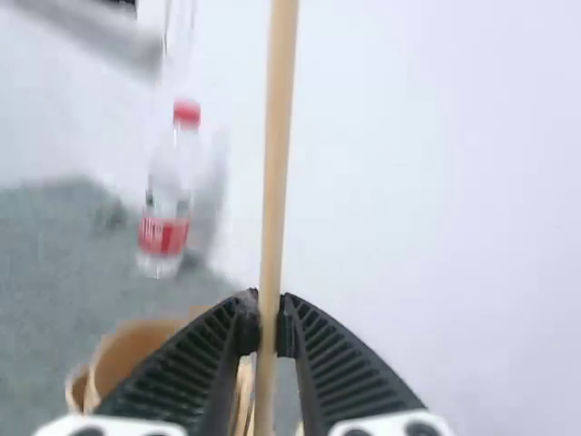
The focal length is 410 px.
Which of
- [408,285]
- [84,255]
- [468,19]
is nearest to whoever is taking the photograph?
[468,19]

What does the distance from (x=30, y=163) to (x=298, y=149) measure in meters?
0.576

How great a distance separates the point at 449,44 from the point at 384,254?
221 mm

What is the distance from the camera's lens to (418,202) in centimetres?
43.2

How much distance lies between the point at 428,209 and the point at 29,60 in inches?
27.40

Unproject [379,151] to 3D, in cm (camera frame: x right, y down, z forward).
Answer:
(9.9, -6.8, 44.2)

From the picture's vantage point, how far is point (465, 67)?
1.260 feet

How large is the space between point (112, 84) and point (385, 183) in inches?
17.38

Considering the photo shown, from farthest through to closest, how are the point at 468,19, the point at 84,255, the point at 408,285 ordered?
the point at 84,255, the point at 408,285, the point at 468,19

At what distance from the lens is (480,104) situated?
1.262ft

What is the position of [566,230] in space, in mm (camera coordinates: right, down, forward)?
(251, 14, 369)

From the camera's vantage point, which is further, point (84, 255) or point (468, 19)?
point (84, 255)

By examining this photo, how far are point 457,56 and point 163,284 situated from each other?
43.8 cm

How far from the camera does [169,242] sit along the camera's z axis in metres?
0.547

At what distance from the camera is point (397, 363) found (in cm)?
48.4

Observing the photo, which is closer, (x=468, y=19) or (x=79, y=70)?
(x=468, y=19)

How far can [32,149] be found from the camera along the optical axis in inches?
30.25

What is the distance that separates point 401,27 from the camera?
40.4cm

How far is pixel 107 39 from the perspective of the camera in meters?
0.601

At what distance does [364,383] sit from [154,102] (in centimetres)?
58.1

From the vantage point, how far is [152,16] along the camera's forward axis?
0.552 meters

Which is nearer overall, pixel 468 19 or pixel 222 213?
pixel 468 19

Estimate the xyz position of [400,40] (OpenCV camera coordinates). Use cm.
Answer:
(11.3, -17.1, 40.7)
